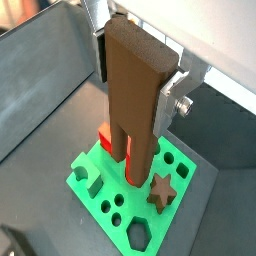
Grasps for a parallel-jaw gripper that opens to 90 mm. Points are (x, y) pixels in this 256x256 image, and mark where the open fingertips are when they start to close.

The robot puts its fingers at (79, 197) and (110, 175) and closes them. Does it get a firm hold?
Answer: Yes

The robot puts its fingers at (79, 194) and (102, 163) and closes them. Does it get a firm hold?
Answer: Yes

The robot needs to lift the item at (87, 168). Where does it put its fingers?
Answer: [[85, 203], [91, 153]]

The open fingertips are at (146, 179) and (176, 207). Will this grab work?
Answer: Yes

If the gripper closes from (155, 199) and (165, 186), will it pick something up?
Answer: No

